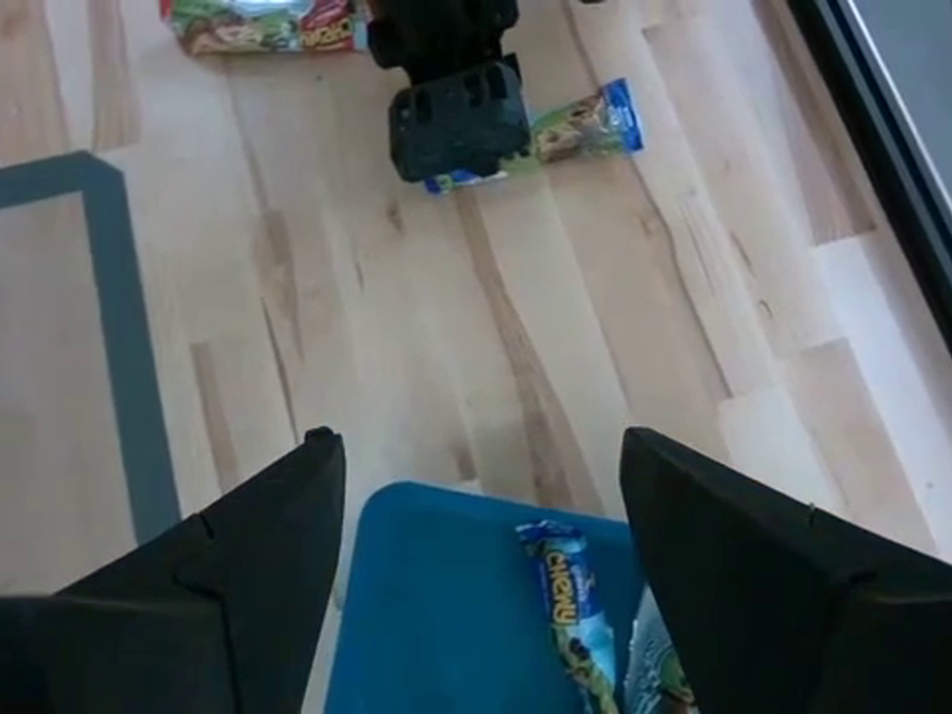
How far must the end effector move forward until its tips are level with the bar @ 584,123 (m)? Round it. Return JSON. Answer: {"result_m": 0.29}
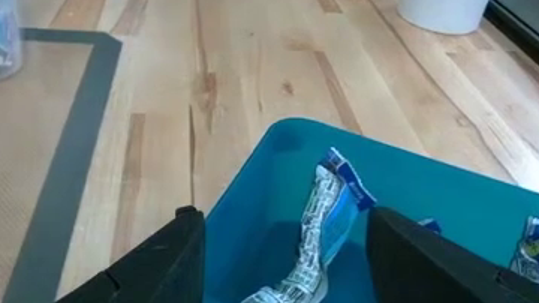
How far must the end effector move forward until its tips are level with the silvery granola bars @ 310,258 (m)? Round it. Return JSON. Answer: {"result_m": 0.10}
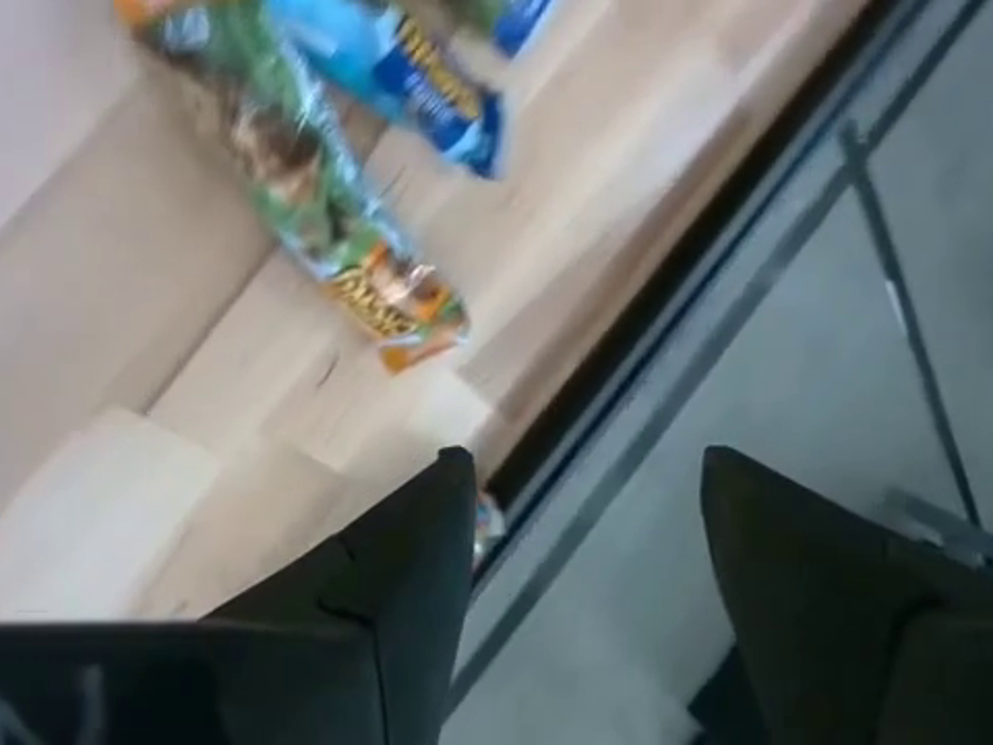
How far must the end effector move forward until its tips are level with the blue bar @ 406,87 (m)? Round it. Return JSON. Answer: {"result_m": 0.11}
